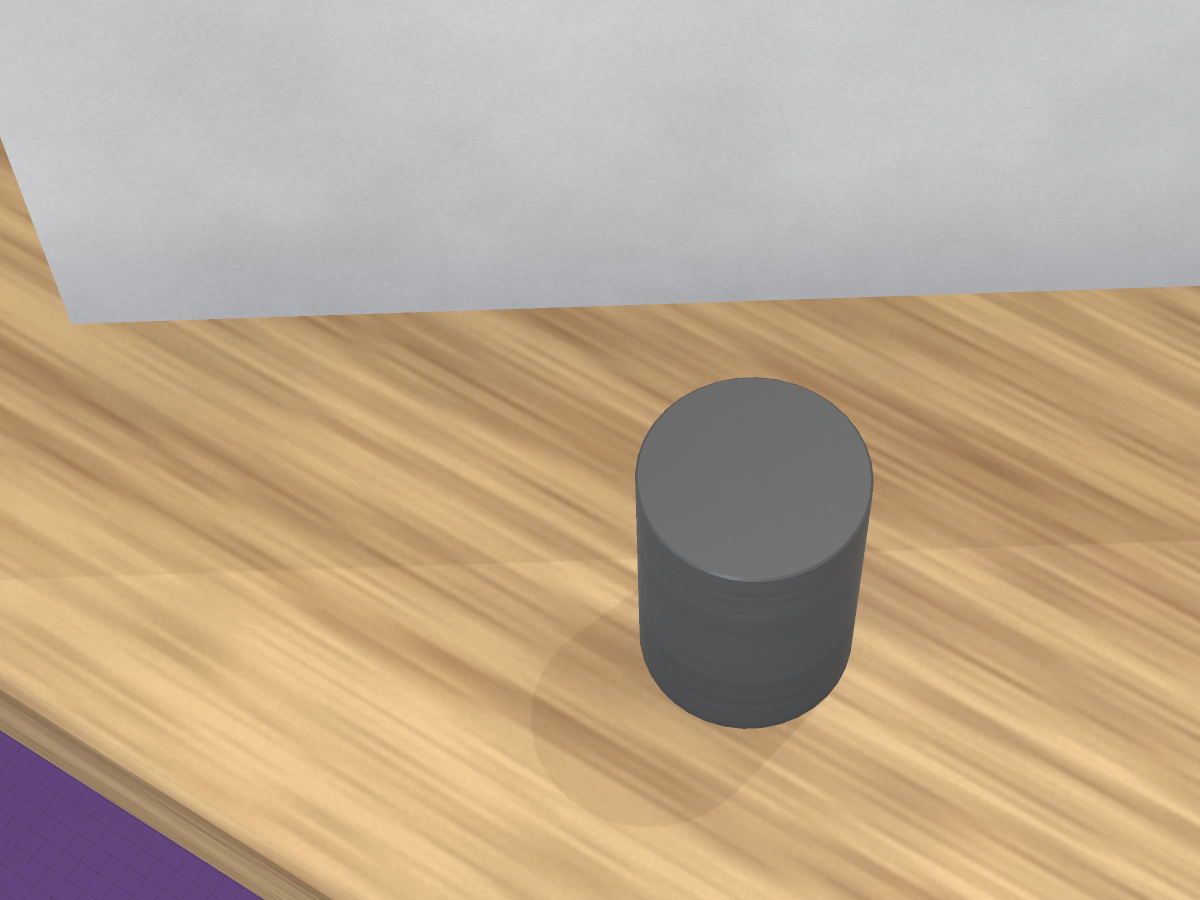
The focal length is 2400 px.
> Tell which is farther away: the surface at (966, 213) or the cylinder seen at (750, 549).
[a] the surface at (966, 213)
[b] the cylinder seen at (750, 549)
[a]
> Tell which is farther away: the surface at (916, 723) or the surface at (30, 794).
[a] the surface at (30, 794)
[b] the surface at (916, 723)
[a]
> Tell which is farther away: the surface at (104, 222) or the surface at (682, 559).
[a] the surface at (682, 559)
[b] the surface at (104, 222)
[b]
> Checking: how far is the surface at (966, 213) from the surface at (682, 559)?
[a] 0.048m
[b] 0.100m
[b]
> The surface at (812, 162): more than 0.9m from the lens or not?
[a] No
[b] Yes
[a]
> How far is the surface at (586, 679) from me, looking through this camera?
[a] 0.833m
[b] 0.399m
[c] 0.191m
[b]
